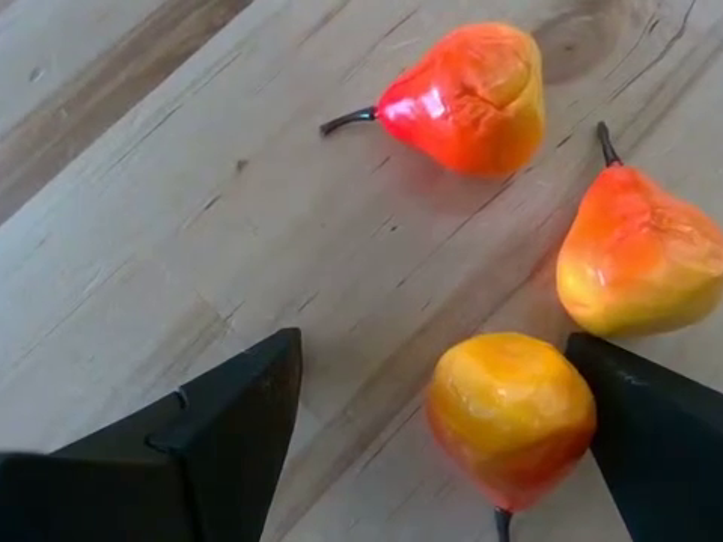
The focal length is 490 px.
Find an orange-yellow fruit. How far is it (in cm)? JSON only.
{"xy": [511, 408], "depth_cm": 8.4}
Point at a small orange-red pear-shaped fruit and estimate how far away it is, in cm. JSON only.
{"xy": [645, 258], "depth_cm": 8.8}
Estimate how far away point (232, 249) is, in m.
0.113
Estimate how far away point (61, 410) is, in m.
0.109
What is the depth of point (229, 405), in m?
0.070
